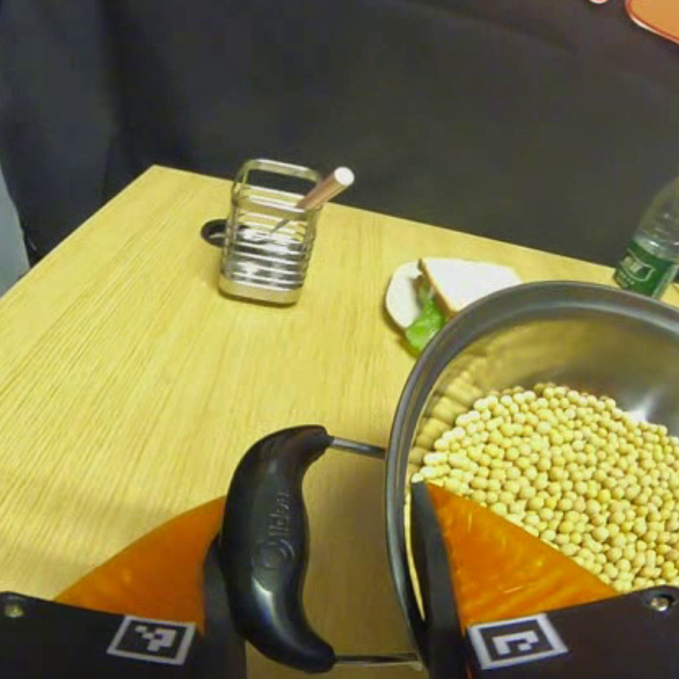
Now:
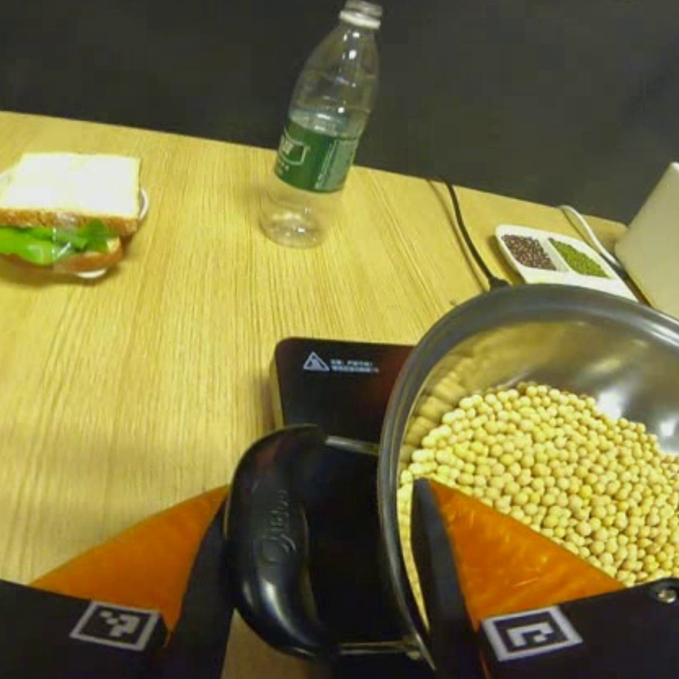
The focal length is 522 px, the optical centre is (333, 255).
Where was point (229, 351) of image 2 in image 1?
hidden
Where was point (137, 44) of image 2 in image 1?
[456, 149]
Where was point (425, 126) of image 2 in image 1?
hidden
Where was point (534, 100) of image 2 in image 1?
out of view
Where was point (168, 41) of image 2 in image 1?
[484, 149]
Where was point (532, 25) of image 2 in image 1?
out of view
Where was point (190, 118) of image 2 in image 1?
[493, 217]
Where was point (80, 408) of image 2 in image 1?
hidden
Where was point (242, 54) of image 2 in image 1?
[545, 166]
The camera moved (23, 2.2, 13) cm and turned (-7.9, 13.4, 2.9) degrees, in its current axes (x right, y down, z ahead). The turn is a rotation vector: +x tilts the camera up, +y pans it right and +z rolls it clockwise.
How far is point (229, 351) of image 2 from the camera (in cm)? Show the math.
Same point in image 1: hidden, so can't triangulate
Estimated depth ≈ 32.7 cm
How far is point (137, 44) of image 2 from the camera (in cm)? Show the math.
Same point in image 1: (456, 149)
Lens distortion: too large to triangulate
Estimated depth ≈ 54.7 cm
